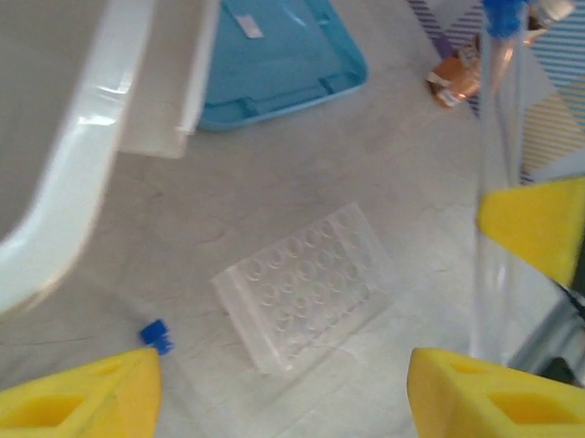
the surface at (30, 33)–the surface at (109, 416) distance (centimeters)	30
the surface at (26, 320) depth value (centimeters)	22
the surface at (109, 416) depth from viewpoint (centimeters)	7
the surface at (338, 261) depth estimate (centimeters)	35
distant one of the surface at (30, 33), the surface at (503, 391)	surface at (30, 33)
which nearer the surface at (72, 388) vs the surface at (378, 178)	surface at (72, 388)
